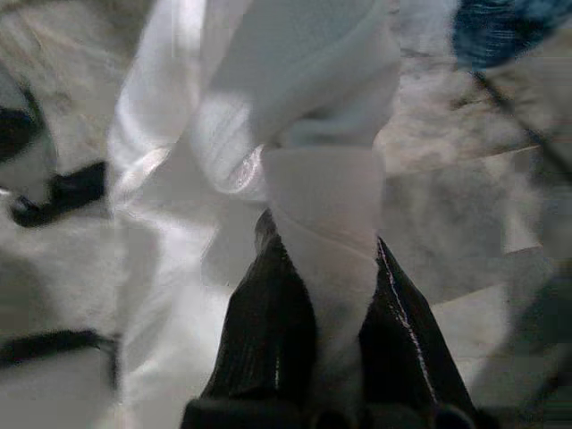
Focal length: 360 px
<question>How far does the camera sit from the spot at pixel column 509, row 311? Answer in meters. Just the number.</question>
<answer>0.82</answer>
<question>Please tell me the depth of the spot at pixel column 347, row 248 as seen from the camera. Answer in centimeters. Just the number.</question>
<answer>6</answer>
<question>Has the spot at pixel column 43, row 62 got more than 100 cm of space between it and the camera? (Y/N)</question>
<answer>N</answer>
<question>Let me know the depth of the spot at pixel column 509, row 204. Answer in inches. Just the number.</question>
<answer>34</answer>
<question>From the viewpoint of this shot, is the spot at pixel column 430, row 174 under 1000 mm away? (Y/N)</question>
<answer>Y</answer>
